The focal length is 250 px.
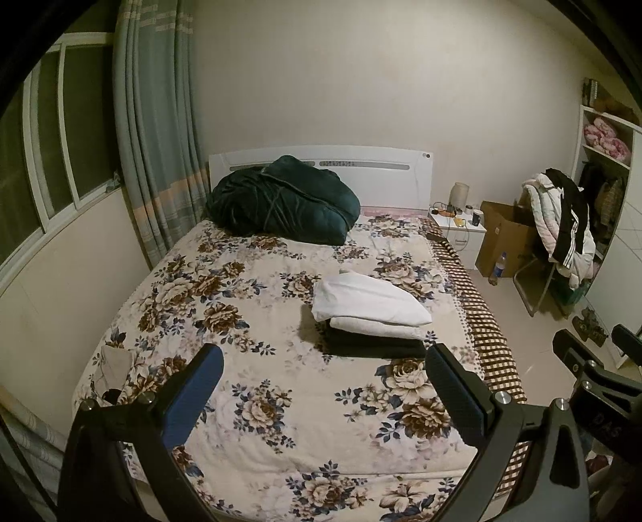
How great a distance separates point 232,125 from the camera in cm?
154.3

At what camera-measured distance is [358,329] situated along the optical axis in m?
0.704

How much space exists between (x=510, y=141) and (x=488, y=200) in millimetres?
605

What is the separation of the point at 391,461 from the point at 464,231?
64.24 inches

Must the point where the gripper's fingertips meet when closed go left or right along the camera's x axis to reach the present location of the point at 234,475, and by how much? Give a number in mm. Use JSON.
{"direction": "left", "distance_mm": 235}

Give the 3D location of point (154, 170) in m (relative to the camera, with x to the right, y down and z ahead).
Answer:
(-1.031, -0.623, 1.158)

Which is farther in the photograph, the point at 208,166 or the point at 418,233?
the point at 208,166

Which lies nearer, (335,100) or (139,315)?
(139,315)

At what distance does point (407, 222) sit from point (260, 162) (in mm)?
1157

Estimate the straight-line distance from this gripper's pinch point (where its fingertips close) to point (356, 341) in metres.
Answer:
0.650

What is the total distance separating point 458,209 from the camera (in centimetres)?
178.3

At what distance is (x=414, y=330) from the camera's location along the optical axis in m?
0.713

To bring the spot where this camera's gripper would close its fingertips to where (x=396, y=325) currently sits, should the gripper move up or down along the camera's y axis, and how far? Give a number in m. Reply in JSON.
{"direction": "down", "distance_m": 0.125}

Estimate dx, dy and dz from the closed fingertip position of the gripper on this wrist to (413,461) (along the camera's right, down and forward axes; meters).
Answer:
(0.237, 0.457, 0.342)

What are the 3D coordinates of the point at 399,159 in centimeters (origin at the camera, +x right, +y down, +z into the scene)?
(56.4, -83.7, 162.5)

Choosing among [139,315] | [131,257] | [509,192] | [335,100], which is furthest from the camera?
[509,192]

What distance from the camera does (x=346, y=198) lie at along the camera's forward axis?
1477 millimetres

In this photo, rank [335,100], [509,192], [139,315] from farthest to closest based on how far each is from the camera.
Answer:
[509,192]
[335,100]
[139,315]

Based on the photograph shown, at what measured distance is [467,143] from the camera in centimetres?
150.5

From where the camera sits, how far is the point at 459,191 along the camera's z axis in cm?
171.2

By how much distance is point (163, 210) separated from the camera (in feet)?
4.350

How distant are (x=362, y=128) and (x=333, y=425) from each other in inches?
69.23

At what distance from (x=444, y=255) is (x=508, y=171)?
130.6 centimetres

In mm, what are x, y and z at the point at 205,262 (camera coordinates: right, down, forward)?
(-605, -51, 1173)

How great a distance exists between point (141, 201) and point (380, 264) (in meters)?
1.394

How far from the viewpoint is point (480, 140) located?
57.89 inches

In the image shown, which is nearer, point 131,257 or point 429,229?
point 131,257
